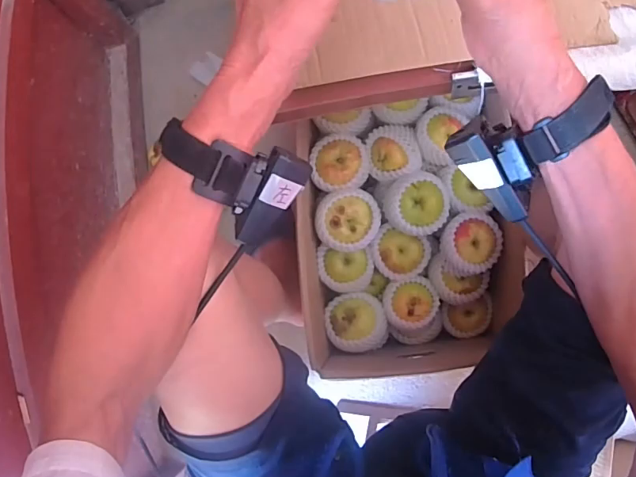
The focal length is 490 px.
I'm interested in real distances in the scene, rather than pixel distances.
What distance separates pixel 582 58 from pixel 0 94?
665mm

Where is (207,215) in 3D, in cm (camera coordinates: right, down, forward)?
(-7.0, -1.4, 30.1)

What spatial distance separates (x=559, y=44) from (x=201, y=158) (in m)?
0.228

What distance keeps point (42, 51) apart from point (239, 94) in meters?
0.545

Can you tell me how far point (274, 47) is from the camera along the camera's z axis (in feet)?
0.888

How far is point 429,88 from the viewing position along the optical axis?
17.39 inches

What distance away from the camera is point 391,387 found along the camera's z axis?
81.8 cm

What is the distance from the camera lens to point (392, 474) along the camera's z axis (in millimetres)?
493

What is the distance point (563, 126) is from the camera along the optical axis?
26.2 centimetres

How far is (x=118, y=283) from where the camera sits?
284 millimetres

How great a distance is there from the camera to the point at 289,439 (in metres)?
0.430

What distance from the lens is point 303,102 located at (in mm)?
444

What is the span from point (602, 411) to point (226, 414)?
1.057 feet

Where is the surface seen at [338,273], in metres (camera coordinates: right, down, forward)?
(0.028, 0.048, 0.670)

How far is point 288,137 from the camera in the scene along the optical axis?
0.597 metres

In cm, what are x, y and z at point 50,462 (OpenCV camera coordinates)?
(-15.9, 13.6, 23.5)

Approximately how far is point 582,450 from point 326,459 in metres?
0.241
